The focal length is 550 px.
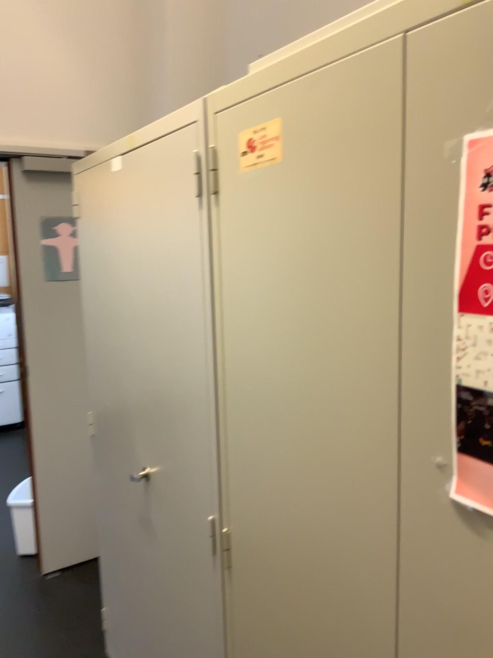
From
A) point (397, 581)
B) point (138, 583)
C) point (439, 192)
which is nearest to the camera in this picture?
point (439, 192)

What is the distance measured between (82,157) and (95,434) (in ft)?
4.21

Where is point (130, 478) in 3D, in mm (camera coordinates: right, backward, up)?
(-353, -1685, -482)

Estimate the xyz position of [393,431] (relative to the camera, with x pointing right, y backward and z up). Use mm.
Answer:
(199, -736, -148)

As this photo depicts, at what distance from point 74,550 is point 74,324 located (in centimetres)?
116

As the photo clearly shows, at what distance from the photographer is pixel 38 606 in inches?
96.7

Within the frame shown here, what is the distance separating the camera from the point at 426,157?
2.10 ft

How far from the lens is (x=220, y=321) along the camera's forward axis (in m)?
1.10

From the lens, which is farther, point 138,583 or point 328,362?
point 138,583

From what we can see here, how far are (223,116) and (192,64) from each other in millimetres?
1672

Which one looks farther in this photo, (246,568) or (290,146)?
(246,568)

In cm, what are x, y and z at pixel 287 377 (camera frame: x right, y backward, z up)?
(7, -93, -10)

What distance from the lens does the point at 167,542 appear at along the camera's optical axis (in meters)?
1.48

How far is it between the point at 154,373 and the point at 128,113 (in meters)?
1.75

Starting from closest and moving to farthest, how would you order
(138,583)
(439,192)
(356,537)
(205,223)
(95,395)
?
(439,192) < (356,537) < (205,223) < (138,583) < (95,395)

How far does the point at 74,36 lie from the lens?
8.24 ft

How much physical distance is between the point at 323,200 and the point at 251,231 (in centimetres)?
20

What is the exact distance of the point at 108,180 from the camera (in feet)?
5.31

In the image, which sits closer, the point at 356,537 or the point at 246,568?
the point at 356,537

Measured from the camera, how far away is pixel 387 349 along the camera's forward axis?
0.73 m

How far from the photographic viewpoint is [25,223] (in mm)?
2477

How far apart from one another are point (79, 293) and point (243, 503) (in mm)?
1277

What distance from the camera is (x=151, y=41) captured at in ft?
8.41
